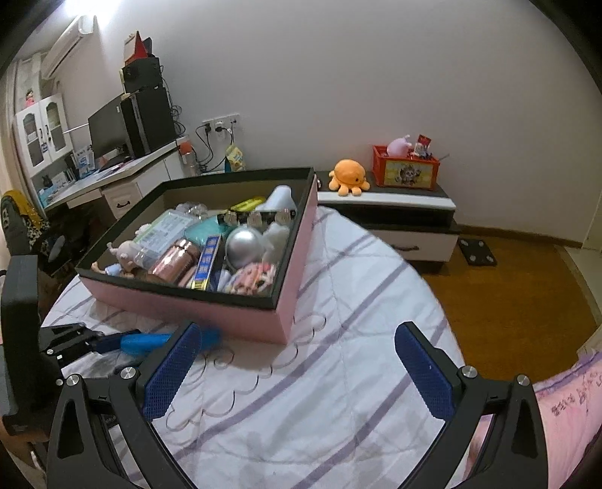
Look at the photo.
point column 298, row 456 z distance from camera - 10.7 cm
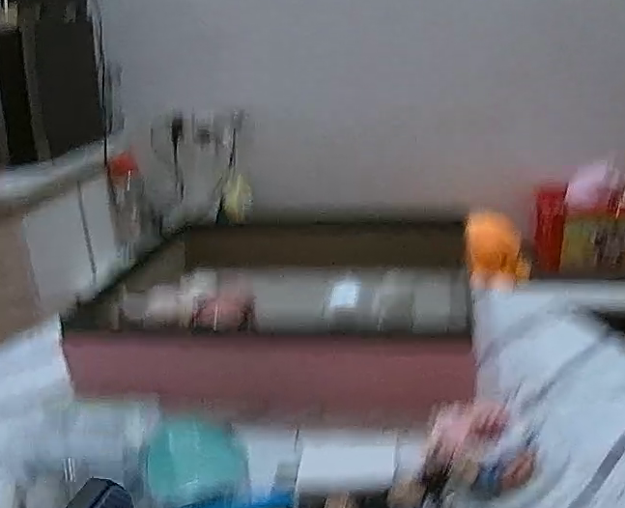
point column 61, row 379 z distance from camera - 42.1 cm
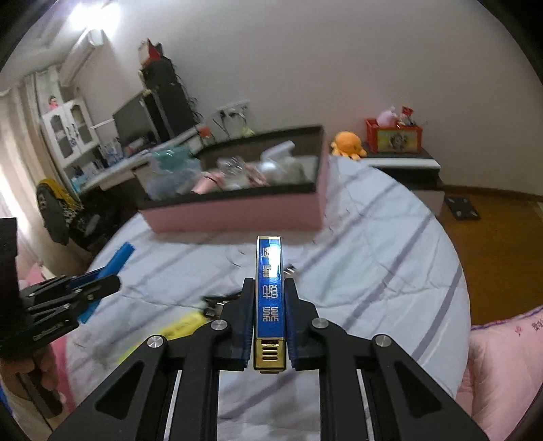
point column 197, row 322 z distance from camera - 16.1 cm
